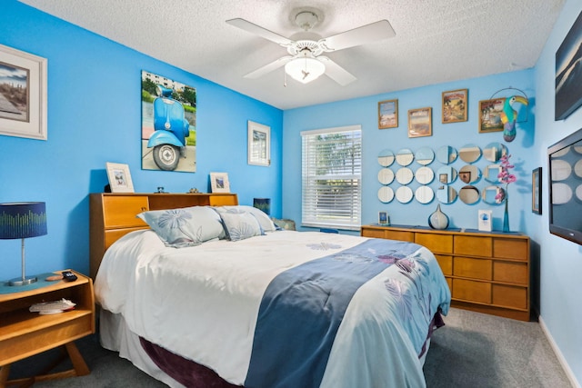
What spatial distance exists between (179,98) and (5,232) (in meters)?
2.03

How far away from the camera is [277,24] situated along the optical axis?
2410 mm

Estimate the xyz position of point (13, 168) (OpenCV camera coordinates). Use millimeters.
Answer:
(-1982, -182, 2107)

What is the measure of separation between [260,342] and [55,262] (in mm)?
1972

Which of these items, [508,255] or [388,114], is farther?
[388,114]

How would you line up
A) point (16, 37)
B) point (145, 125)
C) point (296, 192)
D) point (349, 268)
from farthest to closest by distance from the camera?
point (296, 192) → point (145, 125) → point (16, 37) → point (349, 268)

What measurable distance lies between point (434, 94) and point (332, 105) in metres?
1.42

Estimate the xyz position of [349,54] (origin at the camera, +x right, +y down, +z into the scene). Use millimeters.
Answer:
(569, -1358, 2865)

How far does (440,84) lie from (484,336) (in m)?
2.84

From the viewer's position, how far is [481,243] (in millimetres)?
3111

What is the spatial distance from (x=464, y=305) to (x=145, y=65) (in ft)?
13.7

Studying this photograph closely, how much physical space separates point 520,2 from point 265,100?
310cm

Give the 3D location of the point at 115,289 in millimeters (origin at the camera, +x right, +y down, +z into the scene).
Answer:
(-1237, 675, 2088)

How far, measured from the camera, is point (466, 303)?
10.5ft

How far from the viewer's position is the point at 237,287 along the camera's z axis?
5.16ft

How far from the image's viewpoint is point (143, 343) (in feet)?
6.32

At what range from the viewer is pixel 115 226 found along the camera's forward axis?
2.46 m

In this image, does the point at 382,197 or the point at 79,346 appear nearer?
the point at 79,346

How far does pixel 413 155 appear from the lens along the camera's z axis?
3.88 metres

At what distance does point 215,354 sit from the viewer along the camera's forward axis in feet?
4.97

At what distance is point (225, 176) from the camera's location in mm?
3770

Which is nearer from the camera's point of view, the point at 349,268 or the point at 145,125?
the point at 349,268

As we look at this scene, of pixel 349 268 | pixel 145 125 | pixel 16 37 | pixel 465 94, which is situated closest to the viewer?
pixel 349 268
